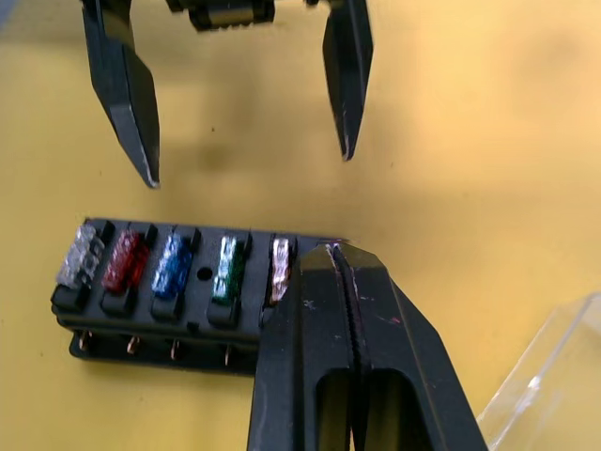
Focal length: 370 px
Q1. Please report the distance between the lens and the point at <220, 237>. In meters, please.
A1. Close to 0.137 meters.

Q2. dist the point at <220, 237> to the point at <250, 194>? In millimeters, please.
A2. Looks like 35 millimeters.

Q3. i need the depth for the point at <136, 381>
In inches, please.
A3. Looks like 5.4 inches.

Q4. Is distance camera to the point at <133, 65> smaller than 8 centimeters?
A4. No

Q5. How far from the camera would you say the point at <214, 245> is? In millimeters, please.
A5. 136 millimeters, roughly.

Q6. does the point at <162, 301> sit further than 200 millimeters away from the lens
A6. No

